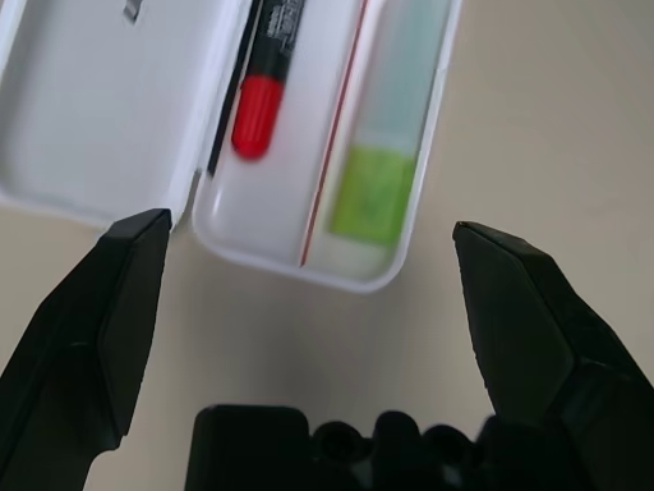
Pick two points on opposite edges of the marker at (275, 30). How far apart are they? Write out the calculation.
Real size ≈ 1.7 cm
Edge pixels: (257, 27), (295, 35)
Size in pixels = sqrt((295 - 257)^2 + (35 - 27)^2) = 39 px
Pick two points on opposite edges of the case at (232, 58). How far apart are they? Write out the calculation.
Real size ≈ 15.4 cm
Edge pixels: (3, 9), (439, 103)
Size in pixels = sqrt((439 - 3)^2 + (103 - 9)^2) = 446 px
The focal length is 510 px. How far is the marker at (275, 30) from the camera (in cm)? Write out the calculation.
Depth = focal length * real size / size in pixels = 510 * 1.7 / 39 = 22.2 cm
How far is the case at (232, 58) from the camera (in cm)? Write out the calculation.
Depth = focal length * real size / size in pixels = 510 * 15.4 / 446 = 17.6 cm
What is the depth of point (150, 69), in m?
0.19
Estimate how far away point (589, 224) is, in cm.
18.4
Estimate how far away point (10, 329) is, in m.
0.23
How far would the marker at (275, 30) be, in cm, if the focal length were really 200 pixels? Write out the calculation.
Depth = focal length * real size / size in pixels = 200 * 1.7 / 39 = 8.7 cm
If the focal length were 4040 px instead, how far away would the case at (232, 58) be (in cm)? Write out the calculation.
Depth = focal length * real size / size in pixels = 4040 * 15.4 / 446 = 139.5 cm
